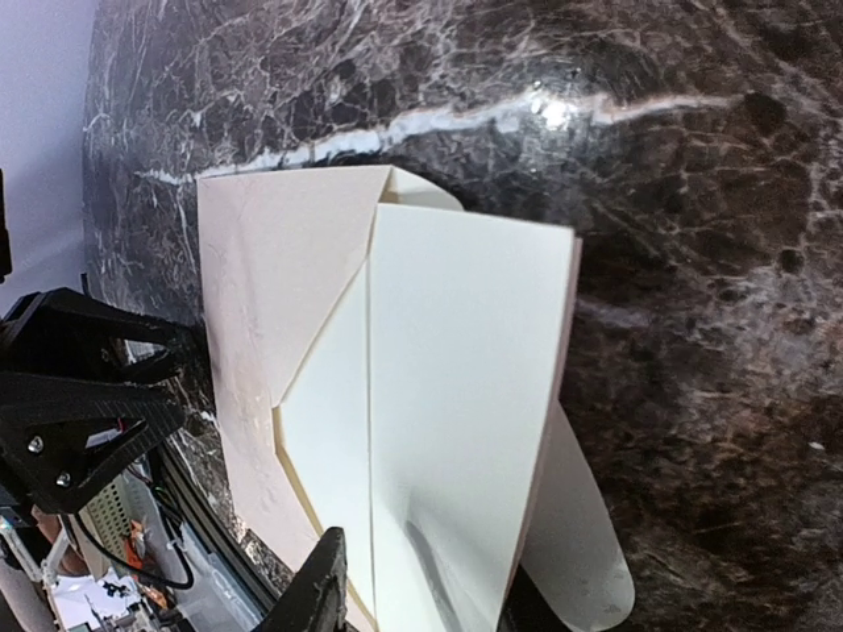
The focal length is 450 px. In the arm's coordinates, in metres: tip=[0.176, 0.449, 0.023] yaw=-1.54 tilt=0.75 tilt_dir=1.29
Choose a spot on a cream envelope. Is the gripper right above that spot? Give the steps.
Cream envelope: pixel (387, 328)
Going straight down, the gripper lands at: (421, 538)
Error right in the picture ~ -0.012 m
Error up in the picture ~ 0.048 m
Picture right, in the arm's axes = (cos(yaw), sin(yaw)) = (cos(-1.54), sin(-1.54)) = (0.031, -1.000)
Picture up, in the arm's axes = (-sin(yaw), cos(yaw)) = (1.000, 0.031)
Move = error right * picture right + error up * picture up = -0.012 * (0.031, -1.000) + 0.048 * (1.000, 0.031) = (0.048, 0.013) m
New position = tip + move = (0.176, 0.449) + (0.048, 0.013) = (0.224, 0.462) m
Length of the move = sqrt(0.048**2 + 0.013**2) = 0.050 m
Lined up (within 0.02 m)? 0.050 >= 0.02, so no
